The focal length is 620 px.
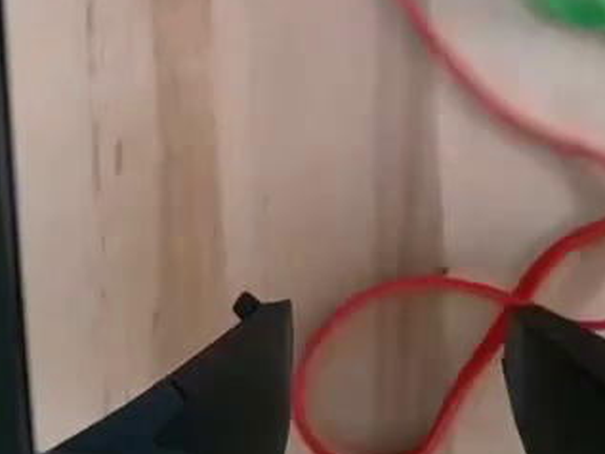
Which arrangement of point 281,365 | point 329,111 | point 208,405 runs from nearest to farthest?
point 208,405 → point 281,365 → point 329,111

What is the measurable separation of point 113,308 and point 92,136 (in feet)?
0.12

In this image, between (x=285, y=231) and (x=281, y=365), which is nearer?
(x=281, y=365)

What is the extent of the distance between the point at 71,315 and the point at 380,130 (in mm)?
80

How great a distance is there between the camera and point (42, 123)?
0.462ft

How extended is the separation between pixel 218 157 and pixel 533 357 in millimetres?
72

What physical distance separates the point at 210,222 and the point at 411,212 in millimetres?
41

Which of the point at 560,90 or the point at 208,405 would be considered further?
the point at 560,90

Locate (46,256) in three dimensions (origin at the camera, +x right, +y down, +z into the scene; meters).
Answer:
(-0.057, 0.007, 0.143)

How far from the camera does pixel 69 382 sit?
0.470 feet

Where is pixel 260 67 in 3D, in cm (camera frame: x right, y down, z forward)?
(-0.8, -3.1, 12.3)

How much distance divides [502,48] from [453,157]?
21 millimetres

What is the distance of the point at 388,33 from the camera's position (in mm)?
114

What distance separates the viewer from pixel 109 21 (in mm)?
134

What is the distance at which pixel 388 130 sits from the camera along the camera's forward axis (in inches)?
4.54

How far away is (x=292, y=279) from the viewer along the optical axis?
12.4 centimetres

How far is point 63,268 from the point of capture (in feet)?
0.47

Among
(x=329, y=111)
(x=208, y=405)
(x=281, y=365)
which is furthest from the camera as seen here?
(x=329, y=111)

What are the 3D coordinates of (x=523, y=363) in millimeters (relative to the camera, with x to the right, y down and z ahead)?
(34, 21, 93)

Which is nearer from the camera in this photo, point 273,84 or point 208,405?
point 208,405

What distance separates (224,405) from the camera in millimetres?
69

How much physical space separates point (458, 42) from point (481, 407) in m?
0.07

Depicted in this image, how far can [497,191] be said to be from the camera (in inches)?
4.31
